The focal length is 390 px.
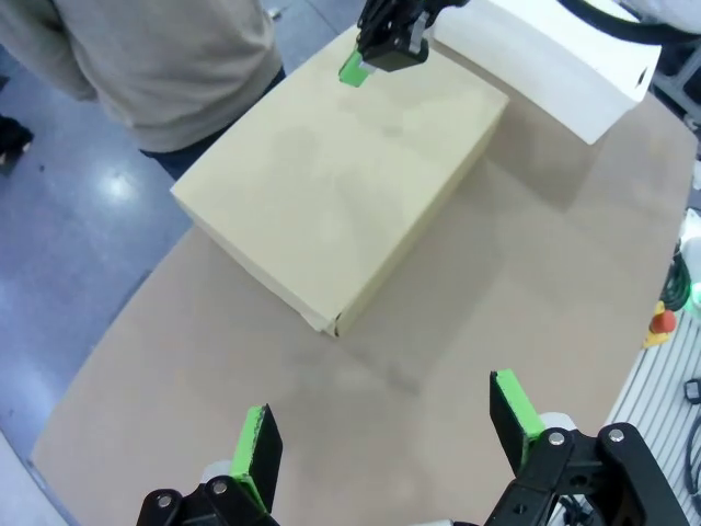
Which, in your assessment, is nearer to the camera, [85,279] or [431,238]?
[431,238]

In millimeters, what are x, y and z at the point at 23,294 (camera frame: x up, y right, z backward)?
(-45, -1455, -1286)

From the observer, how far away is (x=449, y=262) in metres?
0.495

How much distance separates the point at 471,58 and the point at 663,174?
1.360 feet

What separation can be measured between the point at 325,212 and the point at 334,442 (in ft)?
0.845

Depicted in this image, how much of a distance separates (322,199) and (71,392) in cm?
42.4

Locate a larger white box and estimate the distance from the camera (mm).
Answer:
(548,55), 473 mm

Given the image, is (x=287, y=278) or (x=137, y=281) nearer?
(x=287, y=278)

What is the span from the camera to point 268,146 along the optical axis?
0.393 meters

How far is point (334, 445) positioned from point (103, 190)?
1.555m

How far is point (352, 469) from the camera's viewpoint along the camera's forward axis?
0.424m

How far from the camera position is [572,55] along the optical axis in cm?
44.0

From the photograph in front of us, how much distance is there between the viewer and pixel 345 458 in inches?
16.80

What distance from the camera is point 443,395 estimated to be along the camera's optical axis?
451 mm

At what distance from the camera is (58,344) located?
1.242 metres

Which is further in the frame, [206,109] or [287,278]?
[206,109]

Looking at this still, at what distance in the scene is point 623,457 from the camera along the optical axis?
0.236 ft

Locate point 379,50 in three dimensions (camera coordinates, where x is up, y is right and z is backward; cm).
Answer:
(17.9, 1.7, -26.9)
